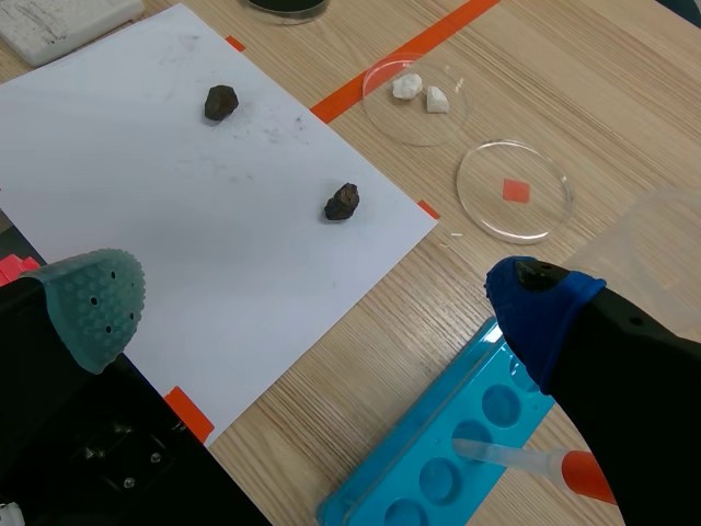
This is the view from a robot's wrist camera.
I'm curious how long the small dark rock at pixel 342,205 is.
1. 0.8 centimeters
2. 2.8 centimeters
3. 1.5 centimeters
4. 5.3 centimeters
2. 2.8 centimeters
